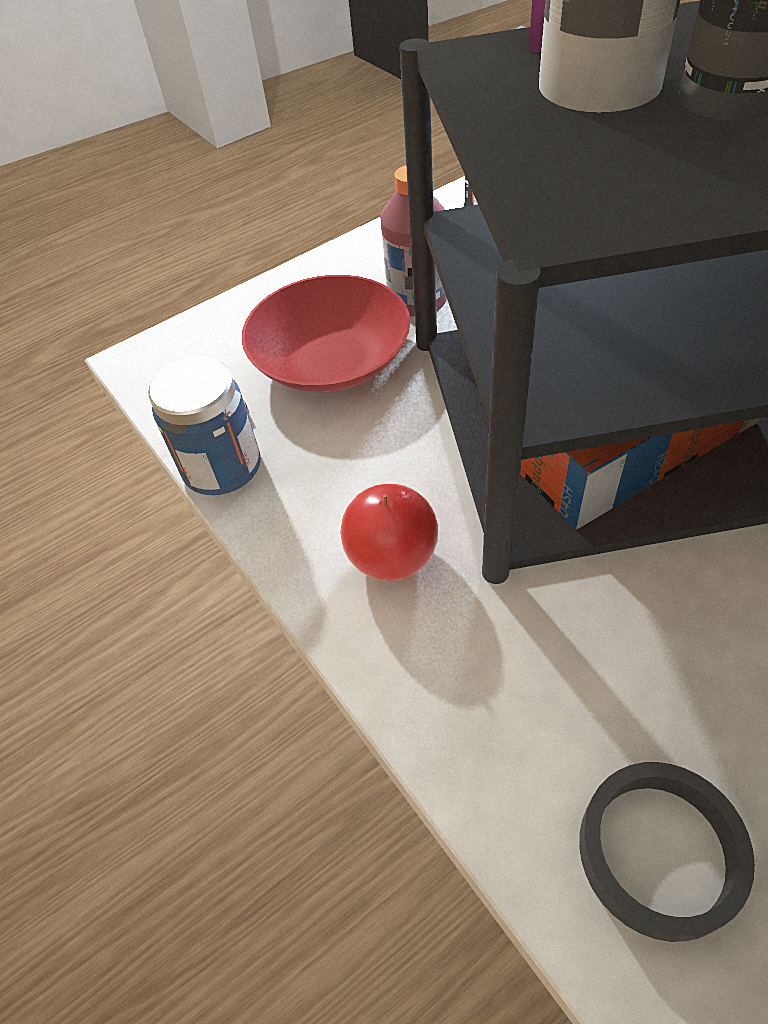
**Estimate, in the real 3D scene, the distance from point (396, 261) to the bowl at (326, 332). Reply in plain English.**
A straight line from point (396, 261) to the bowl at (326, 332) would be 10.0 cm long.

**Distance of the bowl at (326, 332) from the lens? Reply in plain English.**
The camera depth at the bowl at (326, 332) is 75.9 cm.

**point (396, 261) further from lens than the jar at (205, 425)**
Yes

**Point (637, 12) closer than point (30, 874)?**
Yes

